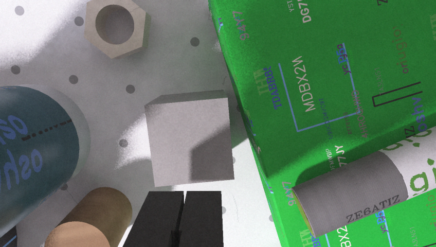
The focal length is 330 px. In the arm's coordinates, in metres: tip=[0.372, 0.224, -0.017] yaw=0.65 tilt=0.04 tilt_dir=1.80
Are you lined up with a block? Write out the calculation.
Block: at (190, 137)
Going straight down, the gripper lands at: (194, 157)
Gap right in the picture ≈ 0.001 m
Gap up in the picture ≈ 0.019 m
Picture right, in the arm's axes = (cos(yaw), sin(yaw)) = (cos(0.65), sin(0.65)) = (0.796, 0.605)
Picture up, in the arm's axes = (-sin(yaw), cos(yaw)) = (-0.605, 0.796)
Move = gap right * picture right + gap up * picture up = 0.001 * (0.796, 0.605) + 0.019 * (-0.605, 0.796) = (-0.011, 0.016) m
Goal = tip + move = (0.372, 0.224) + (-0.011, 0.016) = (0.361, 0.240) m
Distance to move = sqrt((-0.011)^2 + 0.016^2) = 0.019 m
Lined up (within 0.02 m)? 0.019 < 0.02, so yes
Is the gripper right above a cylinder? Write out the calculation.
Cylinder: at (94, 221)
Going straight down, the gripper lands at: (194, 157)
Gap right in the picture ≈ -0.040 m
Gap up in the picture ≈ -0.018 m
Picture right, in the arm's axes = (cos(yaw), sin(yaw)) = (cos(0.65), sin(0.65)) = (0.796, 0.605)
Picture up, in the arm's axes = (-sin(yaw), cos(yaw)) = (-0.605, 0.796)
Move = gap right * picture right + gap up * picture up = -0.040 * (0.796, 0.605) + (-0.018) * (-0.605, 0.796) = (-0.021, -0.039) m
Goal = tip + move = (0.372, 0.224) + (-0.021, -0.039) = (0.351, 0.185) m
Distance to move = sqrt((-0.021)^2 + (-0.039)^2) = 0.044 m
Lined up (within 0.02 m)? 0.044 >= 0.02, so no
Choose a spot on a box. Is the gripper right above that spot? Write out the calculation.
Box: at (332, 101)
Going straight down, the gripper lands at: (194, 157)
Gap right in the picture ≈ 0.051 m
Gap up in the picture ≈ 0.034 m
Picture right, in the arm's axes = (cos(yaw), sin(yaw)) = (cos(0.65), sin(0.65)) = (0.796, 0.605)
Picture up, in the arm's axes = (-sin(yaw), cos(yaw)) = (-0.605, 0.796)
Move = gap right * picture right + gap up * picture up = 0.051 * (0.796, 0.605) + 0.034 * (-0.605, 0.796) = (0.020, 0.058) m
Goal = tip + move = (0.372, 0.224) + (0.020, 0.058) = (0.392, 0.282) m
Distance to move = sqrt(0.020^2 + 0.058^2) = 0.061 m
Lined up (within 0.02 m)? 0.061 >= 0.02, so no
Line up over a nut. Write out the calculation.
Nut: at (98, 27)
Going straight down, the gripper lands at: (194, 157)
Gap right in the picture ≈ -0.042 m
Gap up in the picture ≈ 0.063 m
Picture right, in the arm's axes = (cos(yaw), sin(yaw)) = (cos(0.65), sin(0.65)) = (0.796, 0.605)
Picture up, in the arm's axes = (-sin(yaw), cos(yaw)) = (-0.605, 0.796)
Move = gap right * picture right + gap up * picture up = -0.042 * (0.796, 0.605) + 0.063 * (-0.605, 0.796) = (-0.072, 0.025) m
Goal = tip + move = (0.372, 0.224) + (-0.072, 0.025) = (0.300, 0.249) m
Distance to move = sqrt((-0.072)^2 + 0.025^2) = 0.076 m
Lined up before the move (within 0.02 m)? 0.076 >= 0.02, so no
